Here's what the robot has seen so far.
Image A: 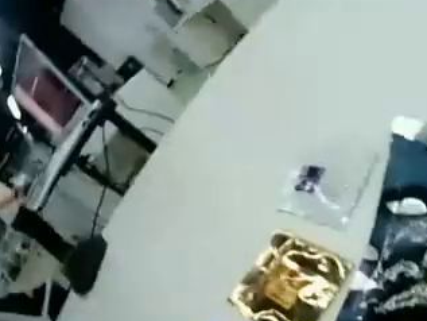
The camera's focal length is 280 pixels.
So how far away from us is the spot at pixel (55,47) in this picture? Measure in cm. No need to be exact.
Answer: 401 centimetres
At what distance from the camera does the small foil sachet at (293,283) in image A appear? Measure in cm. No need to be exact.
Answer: 16 centimetres
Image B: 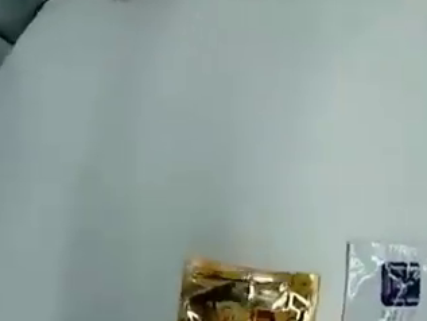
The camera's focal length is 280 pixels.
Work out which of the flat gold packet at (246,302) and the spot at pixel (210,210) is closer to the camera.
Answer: the flat gold packet at (246,302)
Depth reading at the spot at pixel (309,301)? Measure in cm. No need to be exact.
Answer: 11 centimetres
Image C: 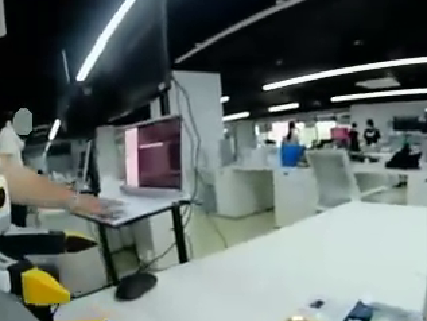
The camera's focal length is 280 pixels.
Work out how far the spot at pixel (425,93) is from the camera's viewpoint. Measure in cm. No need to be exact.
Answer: 434 centimetres
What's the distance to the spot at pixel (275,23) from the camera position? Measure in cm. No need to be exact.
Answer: 354 centimetres
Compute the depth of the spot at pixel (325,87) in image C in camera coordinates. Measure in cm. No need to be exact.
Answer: 534 centimetres
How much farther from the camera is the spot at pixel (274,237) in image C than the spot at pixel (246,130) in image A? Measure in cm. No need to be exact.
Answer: 44 centimetres
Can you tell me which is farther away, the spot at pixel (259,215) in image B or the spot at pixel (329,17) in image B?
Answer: the spot at pixel (329,17) in image B
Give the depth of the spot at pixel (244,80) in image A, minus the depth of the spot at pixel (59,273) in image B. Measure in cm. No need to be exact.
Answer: 29 centimetres
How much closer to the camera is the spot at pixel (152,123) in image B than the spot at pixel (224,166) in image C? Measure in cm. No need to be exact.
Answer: 379 centimetres
